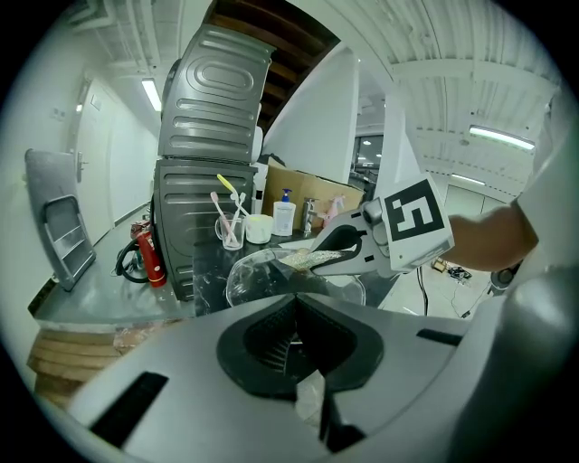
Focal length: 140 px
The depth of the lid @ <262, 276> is 30.7 cm.
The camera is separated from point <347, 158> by 112.9 cm.
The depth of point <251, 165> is 77.6 cm.
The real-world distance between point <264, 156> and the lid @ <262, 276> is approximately 144.1 cm.
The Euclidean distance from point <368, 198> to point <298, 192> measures 157.9 cm.
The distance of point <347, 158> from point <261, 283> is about 128.0 cm.
